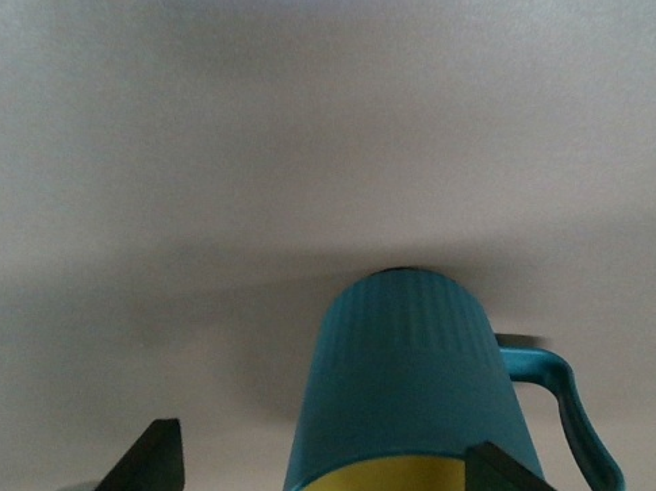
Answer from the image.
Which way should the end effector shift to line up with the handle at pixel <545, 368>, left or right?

right

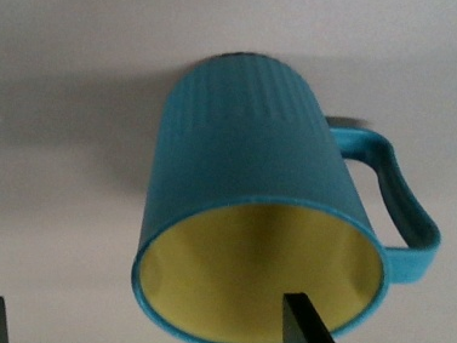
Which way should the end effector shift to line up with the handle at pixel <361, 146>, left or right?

right

